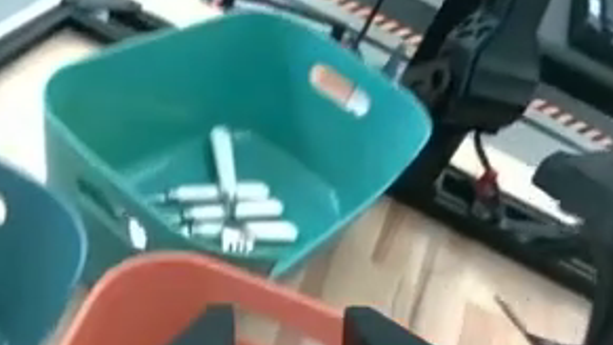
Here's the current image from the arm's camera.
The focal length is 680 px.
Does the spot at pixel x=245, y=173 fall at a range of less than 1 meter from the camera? Yes.
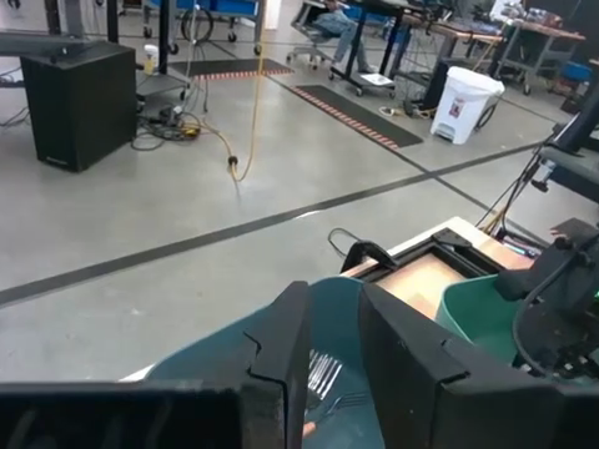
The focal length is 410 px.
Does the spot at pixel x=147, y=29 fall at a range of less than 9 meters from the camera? Yes.
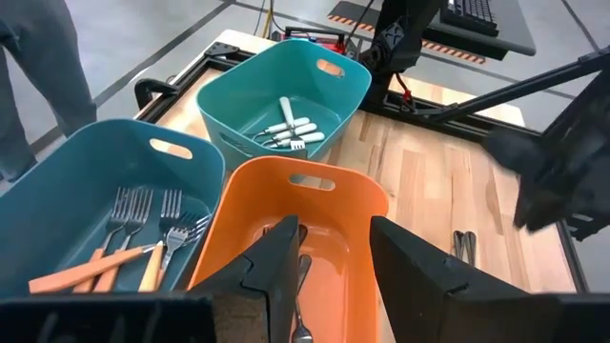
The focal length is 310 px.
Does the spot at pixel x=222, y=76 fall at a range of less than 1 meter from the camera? Yes.
